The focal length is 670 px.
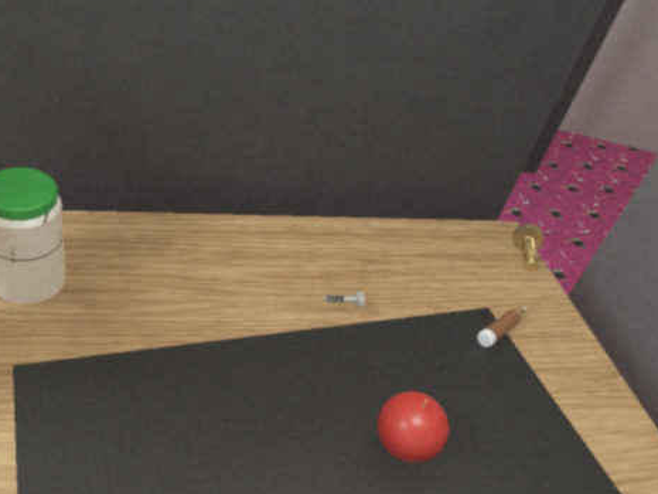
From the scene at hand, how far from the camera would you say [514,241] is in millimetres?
926

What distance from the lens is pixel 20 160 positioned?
0.793 metres

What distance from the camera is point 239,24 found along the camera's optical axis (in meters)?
0.750

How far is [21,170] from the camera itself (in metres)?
0.632

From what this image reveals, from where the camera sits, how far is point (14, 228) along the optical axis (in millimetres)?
598

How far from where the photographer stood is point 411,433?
59.5 centimetres

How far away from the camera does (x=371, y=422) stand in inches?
25.79

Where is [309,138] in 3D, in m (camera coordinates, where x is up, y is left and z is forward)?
(0.141, 0.027, 0.873)

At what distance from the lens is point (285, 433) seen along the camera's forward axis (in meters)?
0.622

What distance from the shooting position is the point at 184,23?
0.733 m

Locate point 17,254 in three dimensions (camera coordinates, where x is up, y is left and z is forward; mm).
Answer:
(-7, 300, 618)
